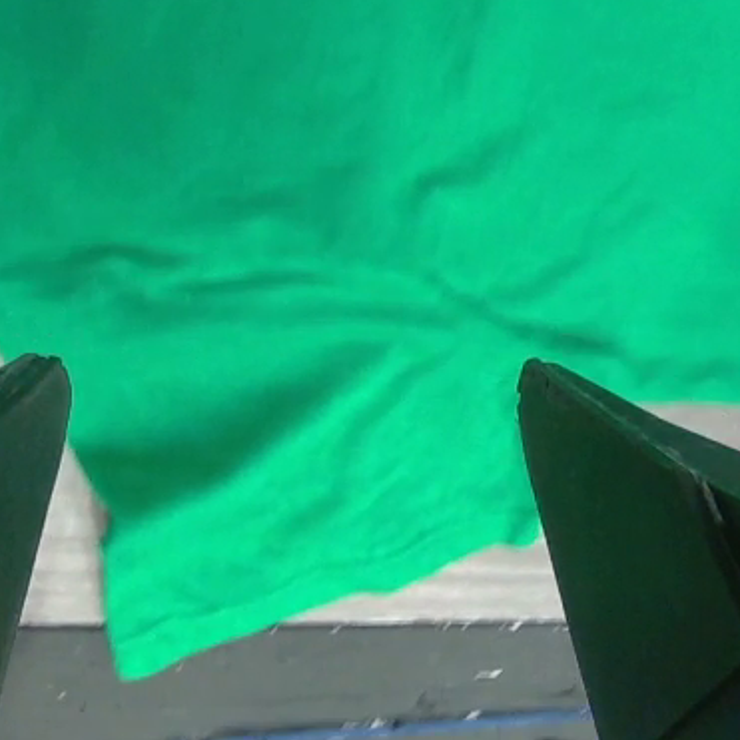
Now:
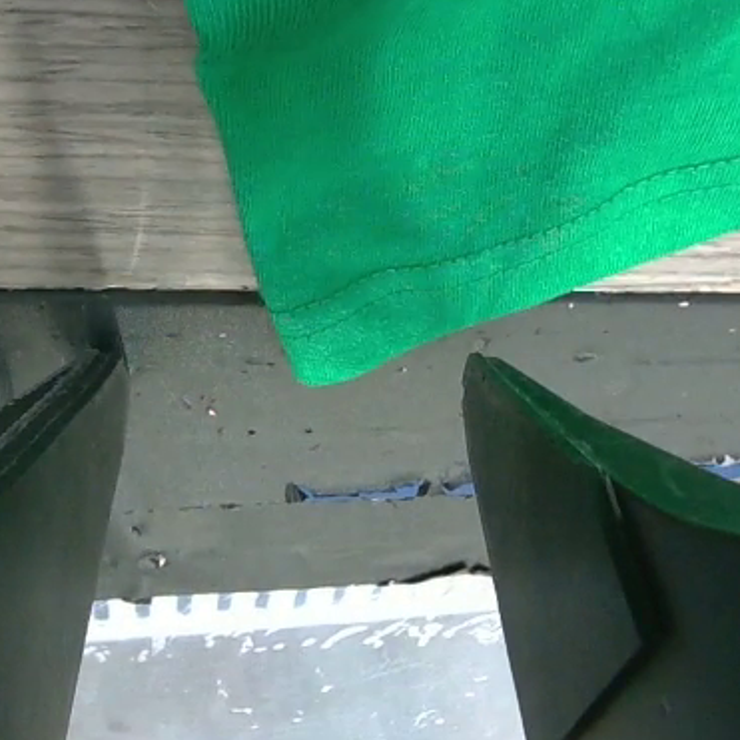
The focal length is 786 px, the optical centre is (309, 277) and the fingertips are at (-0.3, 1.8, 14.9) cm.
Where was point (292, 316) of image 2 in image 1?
[122, 639]
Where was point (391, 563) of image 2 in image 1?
out of view
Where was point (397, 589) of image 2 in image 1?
out of view
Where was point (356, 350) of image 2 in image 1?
[154, 657]
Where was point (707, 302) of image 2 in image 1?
[347, 629]
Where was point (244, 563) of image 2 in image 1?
out of view
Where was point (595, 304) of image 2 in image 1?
[287, 630]
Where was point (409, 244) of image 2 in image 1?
[187, 603]
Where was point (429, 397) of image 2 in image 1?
[192, 687]
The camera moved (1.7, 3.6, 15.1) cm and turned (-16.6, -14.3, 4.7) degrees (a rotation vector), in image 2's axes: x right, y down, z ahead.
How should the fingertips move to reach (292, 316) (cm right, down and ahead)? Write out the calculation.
Same point in image 1: (122, 639)
Lens distortion: too large to triangulate
Estimated depth ≈ 14.3 cm
Right of the camera = (x - centre x) · depth / focal length = (292 - 309) · 14.3 / 786 = -0.3 cm
Down from the camera = (y - centre y) · depth / focal length = (316 - 277) · 14.3 / 786 = 0.7 cm
Offset = (right, down, depth) - fingertips = (-0.3, 0.7, 14.3) - (-0.3, 1.8, 14.9) = (0.0, -1.1, -0.6) cm
Would the fingertips close on that exact spot? maybe
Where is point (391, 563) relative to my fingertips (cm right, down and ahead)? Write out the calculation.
Same point in image 1: out of view, so can't triangulate
Estimated depth ≈ 21.4 cm
Right of the camera = (x - centre x) · depth / focal length = (391 - 309) · 21.4 / 786 = 2.2 cm
Down from the camera = (y - centre y) · depth / focal length = (563 - 277) · 21.4 / 786 = 7.8 cm
Offset = (right, down, depth) - fingertips = (2.2, 7.8, 21.4) - (-0.3, 1.8, 14.9) = (2.5, 6.0, 6.5) cm
Would the fingertips close on that exact spot? no
